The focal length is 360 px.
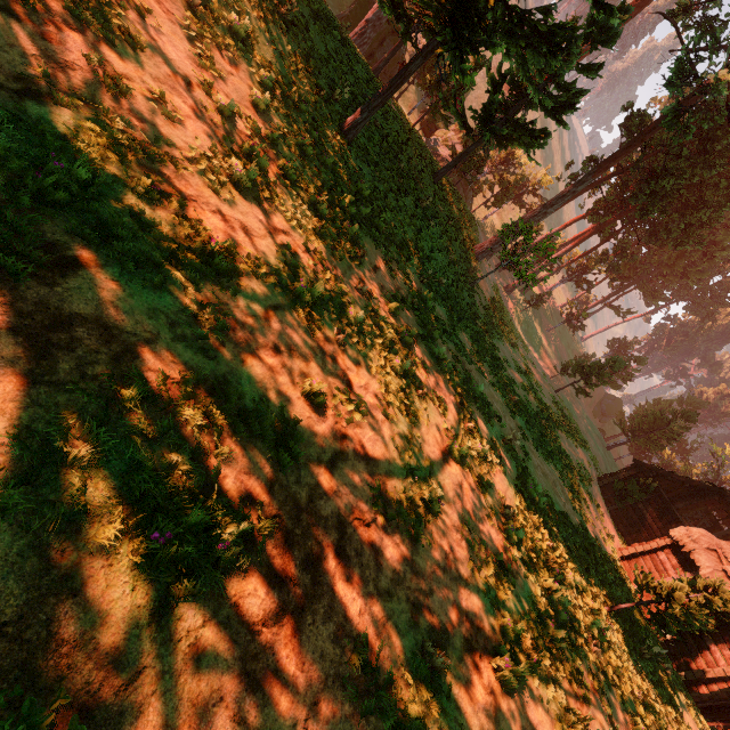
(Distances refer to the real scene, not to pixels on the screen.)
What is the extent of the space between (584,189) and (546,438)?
2312cm

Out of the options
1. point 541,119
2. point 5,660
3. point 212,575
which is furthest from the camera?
point 541,119

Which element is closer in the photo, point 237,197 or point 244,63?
point 237,197

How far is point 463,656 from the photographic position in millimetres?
5941

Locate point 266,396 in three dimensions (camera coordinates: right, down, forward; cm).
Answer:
(-148, 47, 548)

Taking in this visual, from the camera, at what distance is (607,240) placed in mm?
41938

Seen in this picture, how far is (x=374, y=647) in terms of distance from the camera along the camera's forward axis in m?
4.74

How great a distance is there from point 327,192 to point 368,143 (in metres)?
6.87

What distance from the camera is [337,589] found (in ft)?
15.5

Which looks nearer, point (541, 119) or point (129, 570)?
point (129, 570)

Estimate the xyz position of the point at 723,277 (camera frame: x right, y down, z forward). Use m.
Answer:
(55.65, -13.54, 56.62)

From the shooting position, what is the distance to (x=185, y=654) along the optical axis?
123 inches

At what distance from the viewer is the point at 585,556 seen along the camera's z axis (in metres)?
13.9

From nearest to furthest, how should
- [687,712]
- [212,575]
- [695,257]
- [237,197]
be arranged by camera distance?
[212,575] < [237,197] < [687,712] < [695,257]

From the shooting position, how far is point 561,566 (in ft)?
37.4

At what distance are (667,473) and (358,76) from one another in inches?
1236

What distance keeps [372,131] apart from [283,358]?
16.4 m

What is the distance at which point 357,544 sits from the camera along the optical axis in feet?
17.7

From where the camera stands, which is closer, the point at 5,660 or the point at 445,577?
the point at 5,660

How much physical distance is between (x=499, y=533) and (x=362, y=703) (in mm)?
6217

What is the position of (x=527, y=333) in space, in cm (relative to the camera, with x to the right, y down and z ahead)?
(1895, -366, 4256)

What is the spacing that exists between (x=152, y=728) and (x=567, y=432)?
26.4 meters

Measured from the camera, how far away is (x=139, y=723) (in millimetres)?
2682
